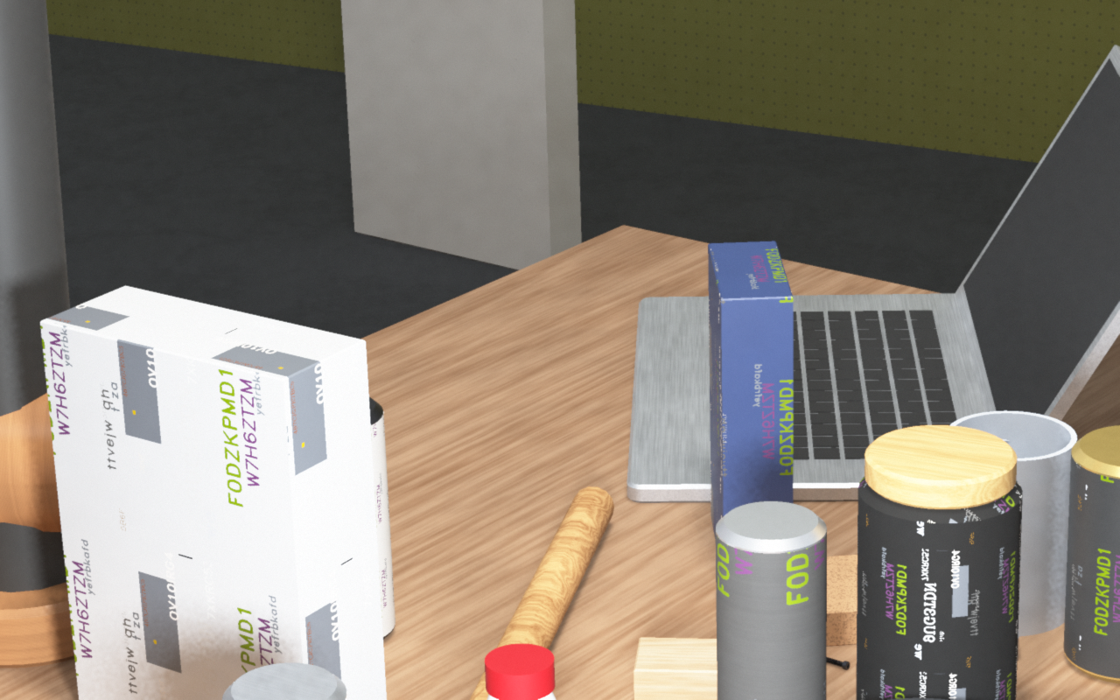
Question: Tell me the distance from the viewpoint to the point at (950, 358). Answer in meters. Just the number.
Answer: 1.85

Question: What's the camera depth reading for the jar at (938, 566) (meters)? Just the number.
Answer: 1.32

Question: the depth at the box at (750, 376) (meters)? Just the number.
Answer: 1.51

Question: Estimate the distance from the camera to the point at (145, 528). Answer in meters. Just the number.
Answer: 1.37

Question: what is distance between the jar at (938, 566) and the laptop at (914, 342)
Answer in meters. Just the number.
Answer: 0.57

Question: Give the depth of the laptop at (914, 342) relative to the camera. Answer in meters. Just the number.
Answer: 1.88

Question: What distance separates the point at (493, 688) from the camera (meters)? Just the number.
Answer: 1.18

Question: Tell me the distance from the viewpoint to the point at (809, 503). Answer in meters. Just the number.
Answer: 1.66

